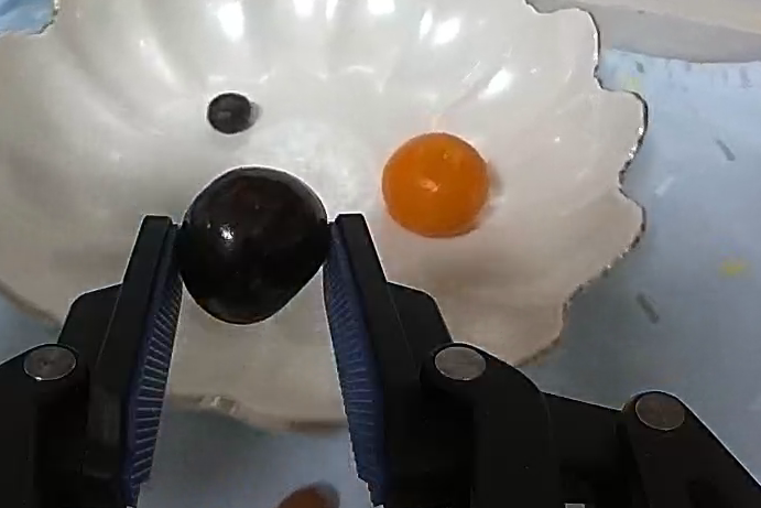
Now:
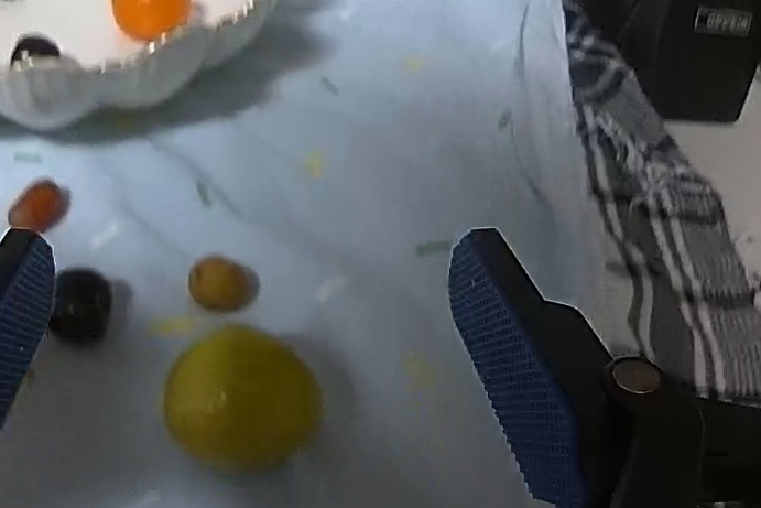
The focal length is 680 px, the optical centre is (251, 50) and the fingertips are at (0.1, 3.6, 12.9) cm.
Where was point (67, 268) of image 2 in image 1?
out of view
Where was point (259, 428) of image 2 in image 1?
out of view
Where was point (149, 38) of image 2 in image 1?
[431, 233]
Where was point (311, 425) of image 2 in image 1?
out of view
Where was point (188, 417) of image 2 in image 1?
out of view
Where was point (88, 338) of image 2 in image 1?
out of view
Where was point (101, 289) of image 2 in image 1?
out of view
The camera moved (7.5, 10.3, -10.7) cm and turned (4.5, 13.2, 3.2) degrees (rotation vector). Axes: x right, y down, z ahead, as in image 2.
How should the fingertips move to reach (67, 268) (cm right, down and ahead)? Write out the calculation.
Same point in image 1: out of view, so can't triangulate
Depth by eye ≈ 23.9 cm
Right of the camera ≈ -6.9 cm
Down from the camera ≈ 8.2 cm
From the fingertips = (right, down, depth) - fingertips = (-6.9, 8.2, 23.9) - (0.1, 3.6, 12.9) = (-7.0, 4.6, 11.0) cm
Would closing now pinch that exact spot? no
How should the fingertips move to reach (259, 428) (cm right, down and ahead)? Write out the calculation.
Same point in image 1: out of view, so can't triangulate
Depth by eye ≈ 17.3 cm
Right of the camera ≈ 0.2 cm
Down from the camera ≈ 10.8 cm
From the fingertips = (right, down, depth) - fingertips = (0.2, 10.8, 17.3) - (0.1, 3.6, 12.9) = (0.1, 7.2, 4.4) cm
Would closing now pinch that exact spot? no
